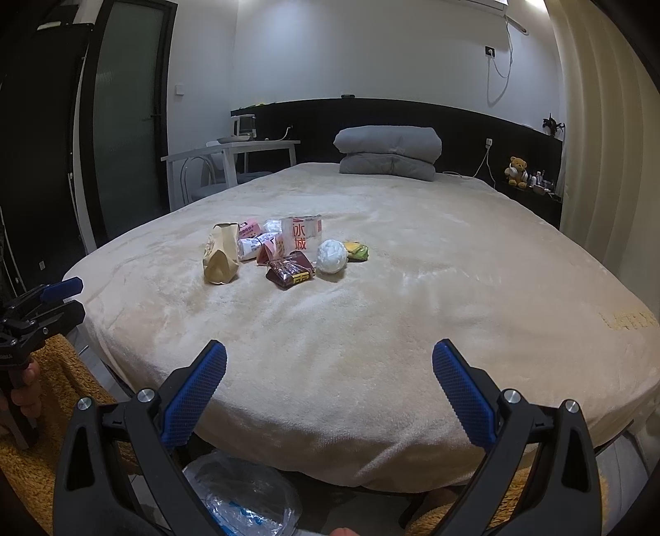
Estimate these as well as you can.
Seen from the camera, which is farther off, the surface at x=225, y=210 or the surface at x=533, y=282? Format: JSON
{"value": "surface at x=225, y=210"}
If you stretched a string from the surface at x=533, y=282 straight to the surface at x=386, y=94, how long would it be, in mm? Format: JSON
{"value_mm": 1963}
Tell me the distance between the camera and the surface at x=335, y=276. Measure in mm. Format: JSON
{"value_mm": 371}
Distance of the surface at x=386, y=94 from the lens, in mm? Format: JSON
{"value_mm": 1632}
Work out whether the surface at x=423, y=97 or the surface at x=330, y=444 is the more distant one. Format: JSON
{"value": "surface at x=423, y=97"}
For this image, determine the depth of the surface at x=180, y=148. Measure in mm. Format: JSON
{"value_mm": 1502}
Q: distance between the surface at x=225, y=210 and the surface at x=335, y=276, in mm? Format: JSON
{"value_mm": 493}
